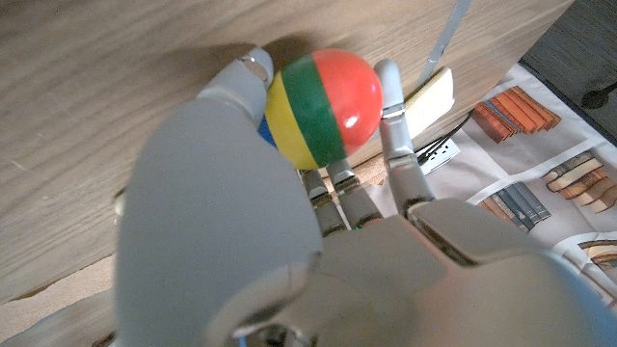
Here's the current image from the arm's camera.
<question>Which of the spot at column 483, row 184 or the spot at column 390, row 41 is the shorter distance from the camera?</question>
<answer>the spot at column 390, row 41</answer>
<question>What's the distance to the spot at column 338, row 19 from the camera position? Give it in centimetres.</question>
<answer>12.4 centimetres</answer>
<question>Tell me how far into the scene the spot at column 466, row 49 sits, measured from the camera. Give it in centimetres.</question>
<answer>22.0 centimetres</answer>
<question>Tell me which of the spot at column 509, row 131 and the spot at column 106, row 42 sits nearer to the lens.</question>
<answer>the spot at column 106, row 42</answer>
<question>Taking depth into account, what's the distance between the spot at column 390, row 41 and the spot at column 106, row 42? Give it in centimetres.</question>
<answer>16.7 centimetres</answer>
<question>Does the spot at column 424, row 50 lie beyond 30 centimetres of the camera? Yes or no?</question>
<answer>no</answer>
<question>how far is it the spot at column 424, row 50 to the spot at column 509, row 131
Give it in centimetres.</question>
<answer>46.1 centimetres</answer>
